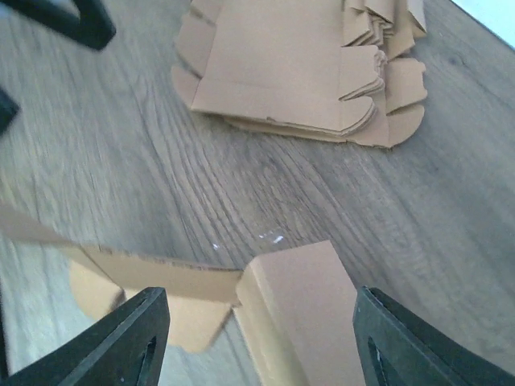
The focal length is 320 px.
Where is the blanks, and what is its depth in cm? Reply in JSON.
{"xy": [298, 72], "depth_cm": 40.2}
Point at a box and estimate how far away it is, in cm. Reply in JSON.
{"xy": [298, 310], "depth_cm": 16.5}
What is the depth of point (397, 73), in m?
0.404
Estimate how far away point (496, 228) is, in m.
0.327
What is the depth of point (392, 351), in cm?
7.6
